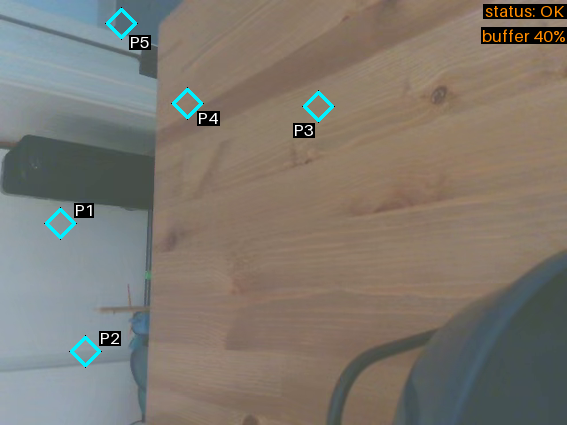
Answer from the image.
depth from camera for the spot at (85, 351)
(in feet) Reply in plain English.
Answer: About 6.9 ft.
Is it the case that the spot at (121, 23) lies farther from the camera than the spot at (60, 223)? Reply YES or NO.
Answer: YES.
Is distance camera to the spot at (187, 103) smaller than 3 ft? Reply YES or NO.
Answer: YES.
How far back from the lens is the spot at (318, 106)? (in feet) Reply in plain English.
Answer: Its depth is about 1.3 ft.
